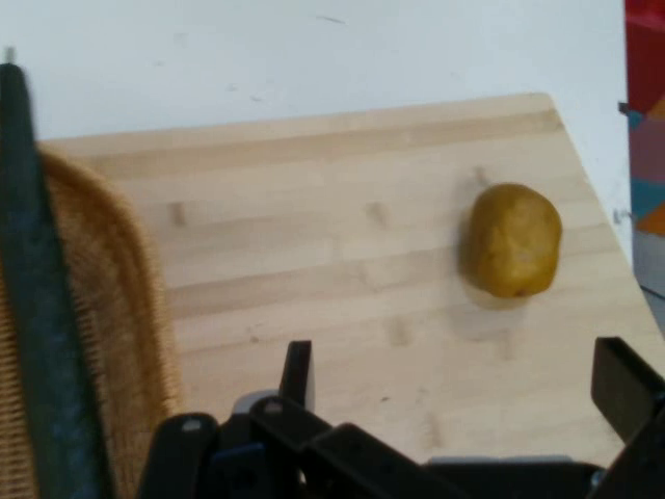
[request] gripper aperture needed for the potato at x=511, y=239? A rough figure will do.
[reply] about 79 millimetres
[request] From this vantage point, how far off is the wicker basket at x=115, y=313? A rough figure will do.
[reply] about 406 millimetres
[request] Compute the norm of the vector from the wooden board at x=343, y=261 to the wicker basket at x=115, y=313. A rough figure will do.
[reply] about 167 millimetres
